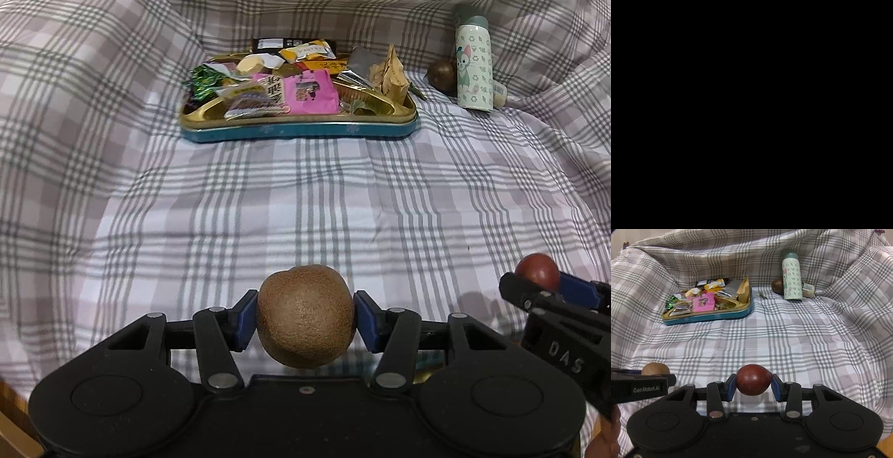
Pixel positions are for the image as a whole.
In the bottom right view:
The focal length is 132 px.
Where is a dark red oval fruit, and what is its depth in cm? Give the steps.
Pixel: (753, 379)
Edges: (736, 372), (768, 387)
Span in the image = sqrt((768 - 736)**2 + (387 - 372)**2) = 35 px
Physical span ~ 3.6 cm
Distance from the camera = focal length * physical span / span in the image = 132 * 3.6 / 35 = 13.6 cm
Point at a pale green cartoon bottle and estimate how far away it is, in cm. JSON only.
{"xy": [792, 276], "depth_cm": 38.1}
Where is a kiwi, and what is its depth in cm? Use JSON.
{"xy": [655, 369], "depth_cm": 15.3}
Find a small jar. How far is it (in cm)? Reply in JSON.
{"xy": [808, 290], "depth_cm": 43.7}
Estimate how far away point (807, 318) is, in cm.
35.8
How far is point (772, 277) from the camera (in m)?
0.473
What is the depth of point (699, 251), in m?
0.361
